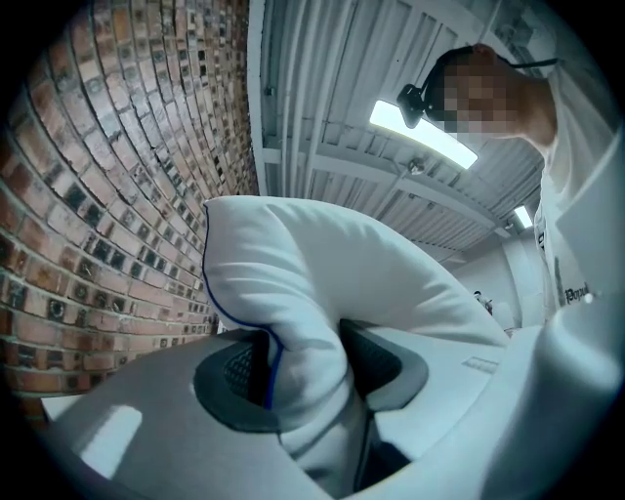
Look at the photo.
pixel (x=296, y=345) depth: 0.07 m
pixel (x=356, y=182) observed depth: 2.03 m
pixel (x=336, y=140) / pixel (x=296, y=345) distance: 1.99 m
distance camera to pixel (x=361, y=170): 1.46 m
